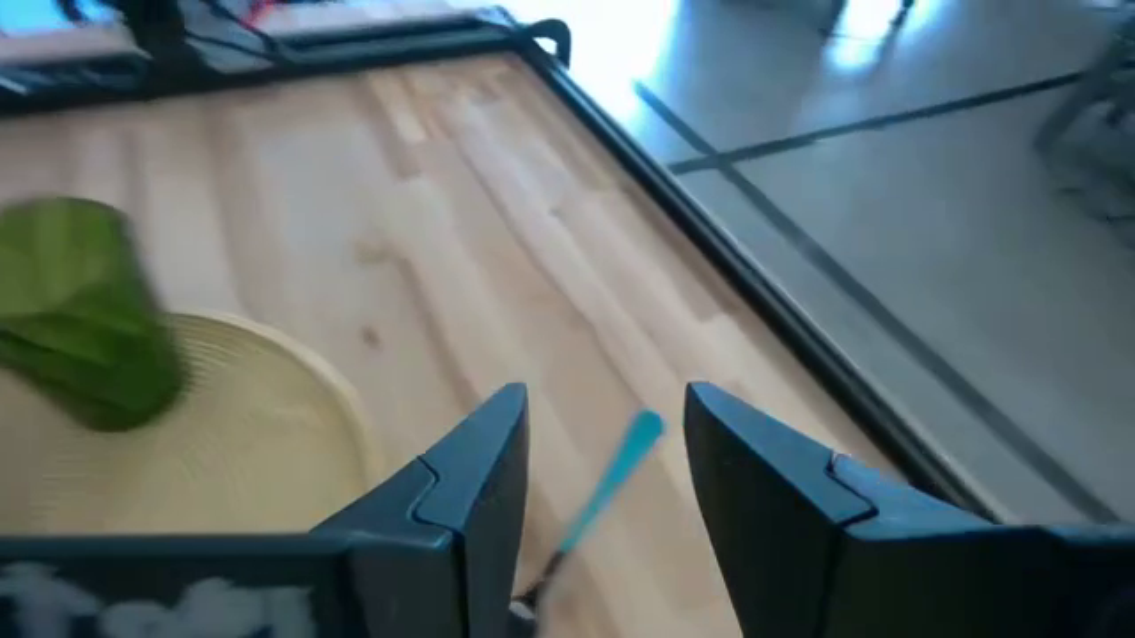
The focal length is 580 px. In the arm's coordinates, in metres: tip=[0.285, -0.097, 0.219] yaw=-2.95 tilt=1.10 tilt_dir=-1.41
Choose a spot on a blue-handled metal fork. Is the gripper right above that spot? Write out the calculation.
Blue-handled metal fork: pixel (603, 488)
Going straight down, the gripper lands: below the image
Offset right in the image ≈ 0.027 m
Offset up in the image ≈ 0.098 m
Image right, in the arm's axes = (cos(yaw), sin(yaw)) = (cos(-2.95), sin(-2.95)) = (-0.982, -0.190)
Image up, in the arm's axes = (-sin(yaw), cos(yaw)) = (0.190, -0.982)
Move = offset right · image right + offset up · image up = 0.027 · (-0.982, -0.190) + 0.098 · (0.190, -0.982) = (-0.008, -0.101) m
Target = tip + move = (0.285, -0.097) + (-0.008, -0.101) = (0.277, -0.198) m
Length of the move = √((-0.008)² + (-0.101)²) = 0.101 m
Lined up (within 0.02 m)? 0.101 ≥ 0.02, so no
